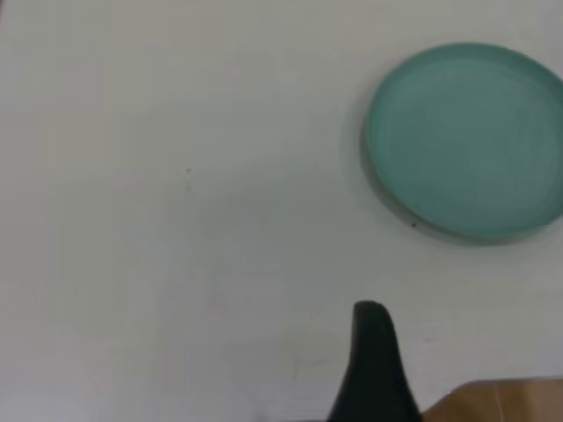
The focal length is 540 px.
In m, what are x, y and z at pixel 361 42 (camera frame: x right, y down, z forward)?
(0.076, -0.180, 0.557)

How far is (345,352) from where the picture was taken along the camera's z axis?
439 mm

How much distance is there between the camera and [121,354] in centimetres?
44.3

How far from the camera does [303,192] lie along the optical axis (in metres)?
0.494

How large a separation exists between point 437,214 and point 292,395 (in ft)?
0.652

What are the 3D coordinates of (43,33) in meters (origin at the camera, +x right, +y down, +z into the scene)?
(-0.257, -0.194, 0.575)

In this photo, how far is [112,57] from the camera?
0.560 metres

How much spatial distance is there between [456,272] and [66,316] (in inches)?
13.05

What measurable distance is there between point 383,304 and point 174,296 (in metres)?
0.177

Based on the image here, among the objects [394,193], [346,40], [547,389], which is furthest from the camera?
[346,40]

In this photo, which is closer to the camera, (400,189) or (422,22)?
(400,189)

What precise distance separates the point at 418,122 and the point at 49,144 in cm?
35.3

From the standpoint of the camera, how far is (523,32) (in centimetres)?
55.6

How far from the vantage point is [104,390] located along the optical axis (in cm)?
43.3

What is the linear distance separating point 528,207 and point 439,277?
10.4 cm

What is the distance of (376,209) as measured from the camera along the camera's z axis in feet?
1.591

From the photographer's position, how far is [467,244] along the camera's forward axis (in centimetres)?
47.1

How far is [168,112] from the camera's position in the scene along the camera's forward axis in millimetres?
531

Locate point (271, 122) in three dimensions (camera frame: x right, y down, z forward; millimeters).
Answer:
(-16, -92, 523)

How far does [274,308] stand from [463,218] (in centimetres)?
18.3

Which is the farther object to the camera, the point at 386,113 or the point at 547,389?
the point at 386,113

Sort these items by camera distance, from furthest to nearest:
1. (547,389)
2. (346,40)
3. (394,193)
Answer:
(346,40), (394,193), (547,389)

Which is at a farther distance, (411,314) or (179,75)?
(179,75)
